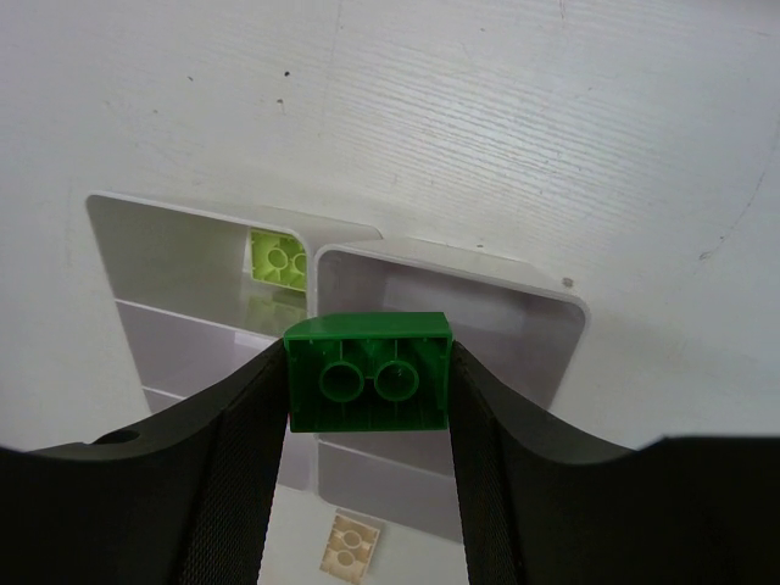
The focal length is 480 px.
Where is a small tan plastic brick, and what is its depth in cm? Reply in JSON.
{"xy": [354, 539], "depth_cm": 31.2}
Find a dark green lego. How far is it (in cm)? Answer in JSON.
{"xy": [367, 371], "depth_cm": 13.5}
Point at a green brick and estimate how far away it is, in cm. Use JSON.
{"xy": [277, 252], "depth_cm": 26.4}
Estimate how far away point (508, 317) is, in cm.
28.7
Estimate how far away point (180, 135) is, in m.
0.31
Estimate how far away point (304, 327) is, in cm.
14.1
